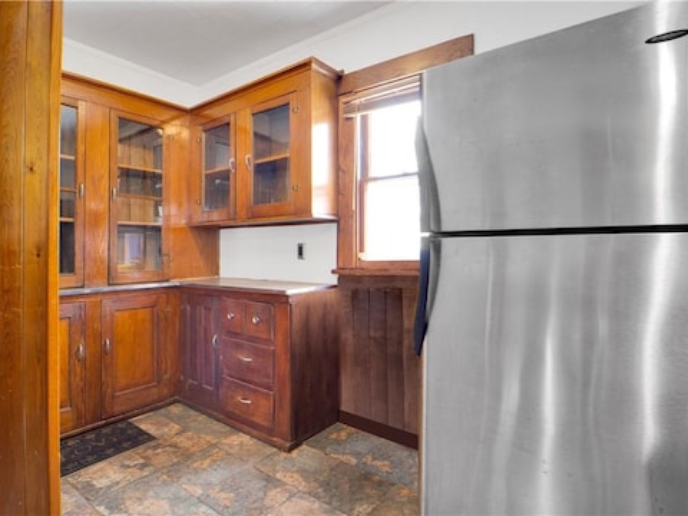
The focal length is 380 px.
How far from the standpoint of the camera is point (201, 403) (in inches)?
103

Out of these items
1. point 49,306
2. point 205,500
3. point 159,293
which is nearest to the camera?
point 49,306

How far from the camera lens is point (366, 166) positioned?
2.47 meters

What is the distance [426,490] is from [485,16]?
2.22m

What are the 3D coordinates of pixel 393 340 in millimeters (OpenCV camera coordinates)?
(284, 499, 2366)

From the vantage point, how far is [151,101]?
2.70 metres

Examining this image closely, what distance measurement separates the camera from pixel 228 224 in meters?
2.85

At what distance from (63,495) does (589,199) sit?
238 centimetres

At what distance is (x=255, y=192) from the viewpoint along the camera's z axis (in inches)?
102

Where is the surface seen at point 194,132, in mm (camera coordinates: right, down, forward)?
(-1213, -1008, 2948)

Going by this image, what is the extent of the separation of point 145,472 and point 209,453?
1.14ft

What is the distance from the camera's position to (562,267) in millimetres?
990

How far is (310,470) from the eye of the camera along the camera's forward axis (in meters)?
2.01

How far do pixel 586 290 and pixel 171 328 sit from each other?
2599 mm

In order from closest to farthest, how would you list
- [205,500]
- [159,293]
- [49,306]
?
[49,306]
[205,500]
[159,293]

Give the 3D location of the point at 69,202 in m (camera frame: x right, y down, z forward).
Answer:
(-1.82, -0.37, 2.33)

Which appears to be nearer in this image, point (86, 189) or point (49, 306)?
point (49, 306)

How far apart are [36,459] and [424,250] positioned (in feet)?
3.81

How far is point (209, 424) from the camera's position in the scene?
97.2 inches

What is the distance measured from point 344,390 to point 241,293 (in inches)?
37.0

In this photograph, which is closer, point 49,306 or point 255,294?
point 49,306

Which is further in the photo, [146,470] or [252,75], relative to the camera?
[252,75]

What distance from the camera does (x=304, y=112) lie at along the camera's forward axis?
234cm
